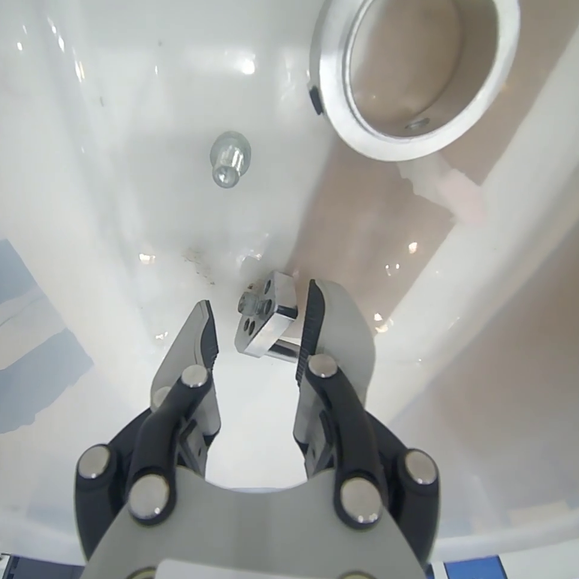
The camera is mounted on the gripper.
(1) How wide is the small silver bolt, so I know how far to open the claw (cm)?
Solution: 1.3 cm
(2) Please tell me the depth of the square drilled metal block as seen from the camera. In cm, please.
Solution: 11.6 cm
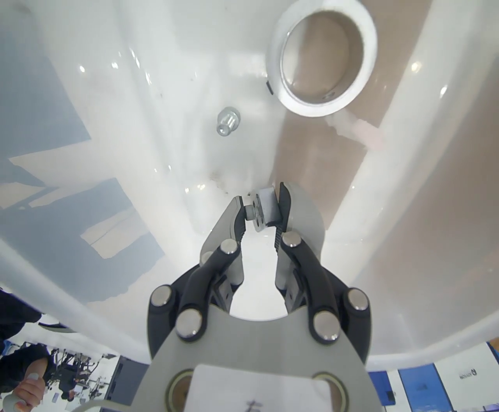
(3) How wide is the silver bolt, so I know how far to open the claw (cm)?
Solution: 1.4 cm
(4) Please tell me the depth of the small square metal plate as seen from the camera. In cm, please.
Solution: 11.8 cm
